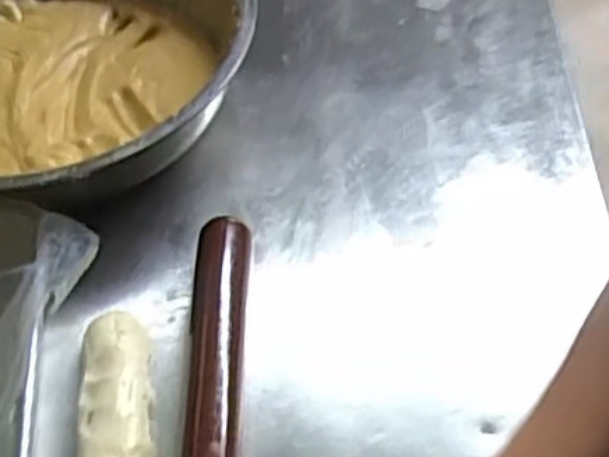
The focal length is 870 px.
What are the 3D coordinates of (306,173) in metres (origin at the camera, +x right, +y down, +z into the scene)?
(0.003, -0.043, 0.705)

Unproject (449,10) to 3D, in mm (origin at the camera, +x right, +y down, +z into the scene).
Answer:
(135, -201, 802)

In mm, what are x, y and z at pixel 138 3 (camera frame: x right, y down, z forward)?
(-150, -206, 836)

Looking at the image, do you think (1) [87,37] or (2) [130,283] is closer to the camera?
(2) [130,283]

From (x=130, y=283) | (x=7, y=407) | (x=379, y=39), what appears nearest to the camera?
(x=7, y=407)

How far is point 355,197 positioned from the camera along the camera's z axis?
2.279 feet

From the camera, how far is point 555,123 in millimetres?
716

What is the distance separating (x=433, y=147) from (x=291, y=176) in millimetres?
119

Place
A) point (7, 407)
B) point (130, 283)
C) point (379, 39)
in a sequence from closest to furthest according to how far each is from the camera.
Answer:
point (7, 407)
point (130, 283)
point (379, 39)

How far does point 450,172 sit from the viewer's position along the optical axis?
27.48 inches

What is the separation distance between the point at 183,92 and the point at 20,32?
0.18m

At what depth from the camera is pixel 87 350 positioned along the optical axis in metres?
0.61

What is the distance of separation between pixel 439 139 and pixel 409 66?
0.297 ft

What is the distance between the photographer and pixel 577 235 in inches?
27.48

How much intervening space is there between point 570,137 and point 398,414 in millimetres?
293

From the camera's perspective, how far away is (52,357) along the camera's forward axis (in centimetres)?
66.0

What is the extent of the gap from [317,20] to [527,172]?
0.841 feet

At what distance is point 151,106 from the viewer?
2.446ft

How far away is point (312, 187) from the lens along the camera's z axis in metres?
0.70

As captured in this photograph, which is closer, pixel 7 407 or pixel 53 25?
pixel 7 407

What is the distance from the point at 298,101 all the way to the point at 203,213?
13.9cm

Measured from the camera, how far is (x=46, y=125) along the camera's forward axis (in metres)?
0.75

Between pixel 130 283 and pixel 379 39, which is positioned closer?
pixel 130 283
